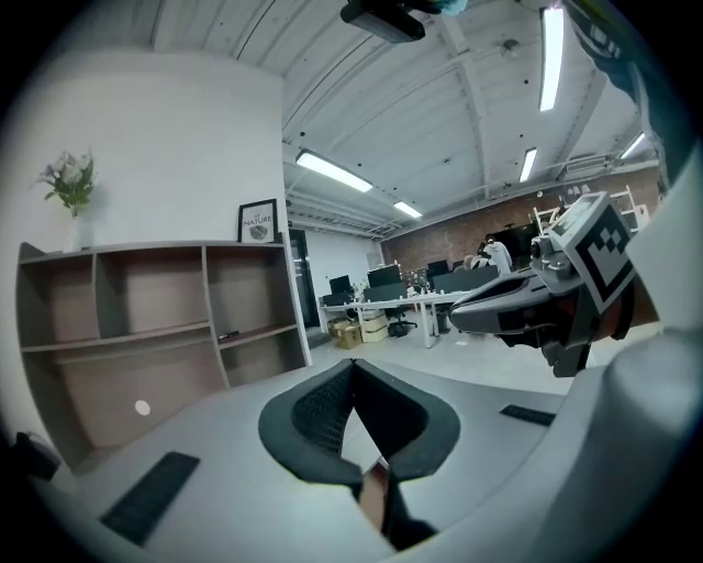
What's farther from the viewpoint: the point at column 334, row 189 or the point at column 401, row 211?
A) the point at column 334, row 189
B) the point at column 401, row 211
B
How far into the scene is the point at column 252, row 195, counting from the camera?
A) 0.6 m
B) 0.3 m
A
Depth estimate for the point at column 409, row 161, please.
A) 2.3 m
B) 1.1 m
A
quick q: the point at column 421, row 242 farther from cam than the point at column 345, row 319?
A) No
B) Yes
B
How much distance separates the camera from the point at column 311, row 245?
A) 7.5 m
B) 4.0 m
B
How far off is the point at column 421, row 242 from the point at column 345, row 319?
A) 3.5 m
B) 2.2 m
A
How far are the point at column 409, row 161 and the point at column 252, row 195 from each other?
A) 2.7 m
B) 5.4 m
A
